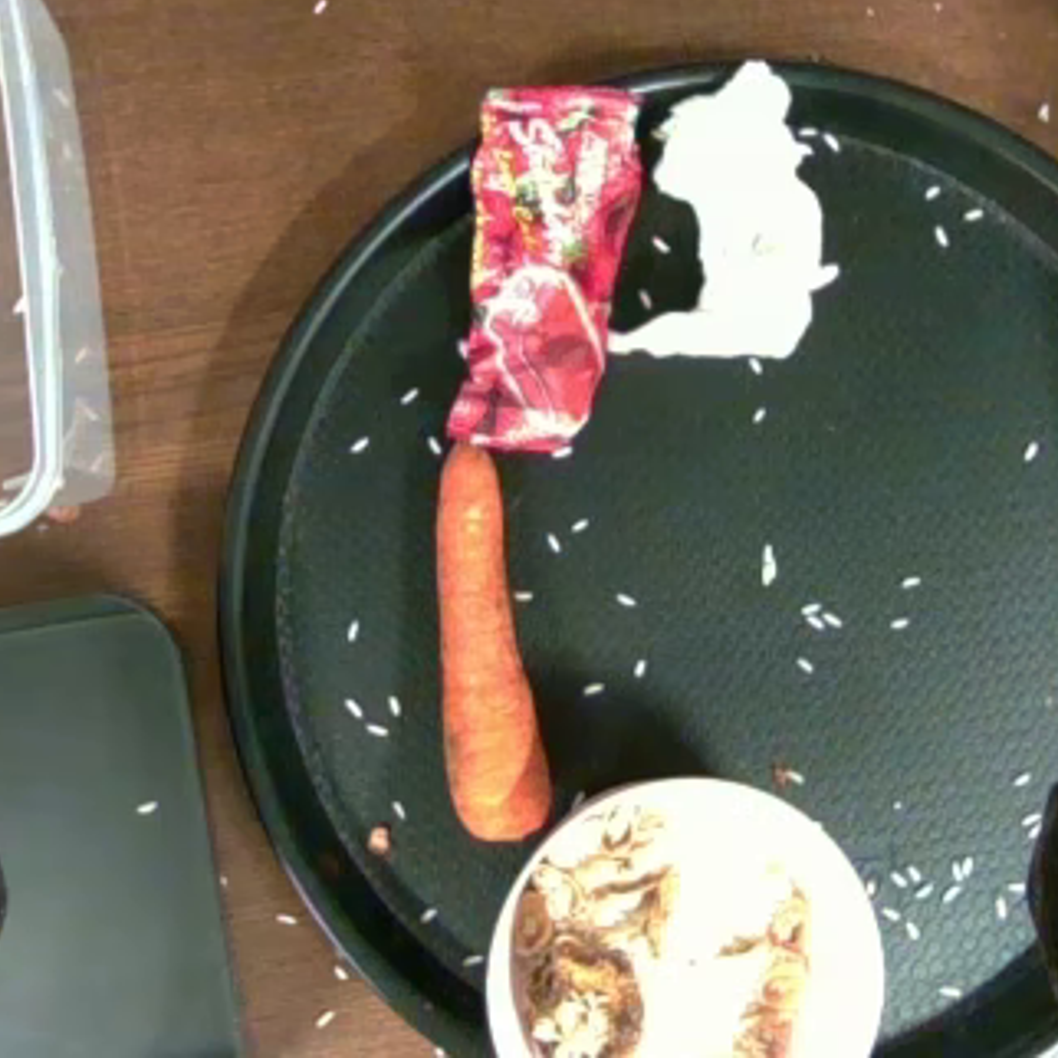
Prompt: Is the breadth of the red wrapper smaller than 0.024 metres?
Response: no

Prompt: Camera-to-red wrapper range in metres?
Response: about 0.350 metres

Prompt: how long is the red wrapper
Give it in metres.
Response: about 0.117 metres

